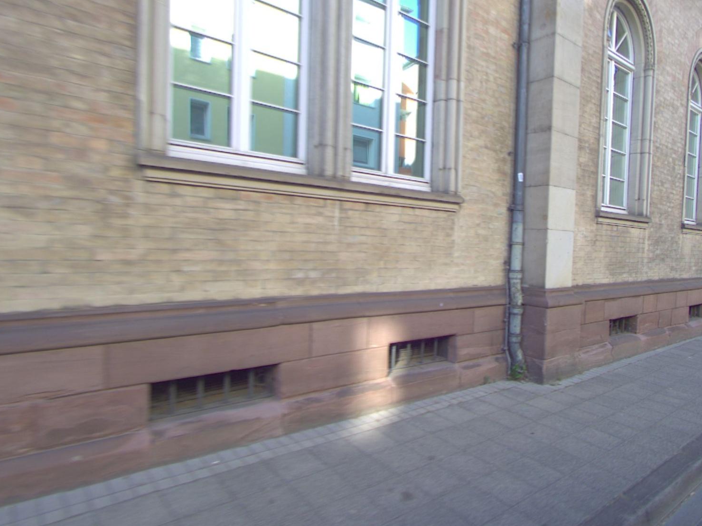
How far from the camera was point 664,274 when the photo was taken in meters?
6.71

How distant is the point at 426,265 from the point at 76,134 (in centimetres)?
278

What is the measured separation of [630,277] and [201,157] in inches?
223

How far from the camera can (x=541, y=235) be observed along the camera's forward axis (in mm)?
4791

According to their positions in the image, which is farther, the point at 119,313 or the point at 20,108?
the point at 119,313

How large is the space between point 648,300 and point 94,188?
21.7 ft

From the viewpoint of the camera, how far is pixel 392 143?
4.27 m

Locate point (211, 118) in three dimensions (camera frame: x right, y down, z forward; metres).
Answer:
(-1.01, -1.01, 3.51)

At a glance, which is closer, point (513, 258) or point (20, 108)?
point (20, 108)

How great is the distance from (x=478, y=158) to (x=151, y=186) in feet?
9.98

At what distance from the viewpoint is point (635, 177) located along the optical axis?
6335mm

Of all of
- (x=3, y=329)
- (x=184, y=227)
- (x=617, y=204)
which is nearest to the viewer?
(x=3, y=329)

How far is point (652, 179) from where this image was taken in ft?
20.6

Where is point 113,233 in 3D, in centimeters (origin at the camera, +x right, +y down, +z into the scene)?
(-134, -16, 278)

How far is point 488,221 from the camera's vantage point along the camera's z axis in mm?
4757

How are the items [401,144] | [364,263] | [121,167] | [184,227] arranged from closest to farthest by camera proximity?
1. [121,167]
2. [184,227]
3. [364,263]
4. [401,144]

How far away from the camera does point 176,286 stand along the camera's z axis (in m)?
3.00

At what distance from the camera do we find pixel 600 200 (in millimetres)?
5459

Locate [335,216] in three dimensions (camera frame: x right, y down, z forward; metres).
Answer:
(-0.11, -0.35, 3.66)

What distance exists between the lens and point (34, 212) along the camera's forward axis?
2.57m

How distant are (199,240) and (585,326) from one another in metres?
4.29

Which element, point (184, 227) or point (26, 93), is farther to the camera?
point (184, 227)

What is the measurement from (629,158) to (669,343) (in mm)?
2663
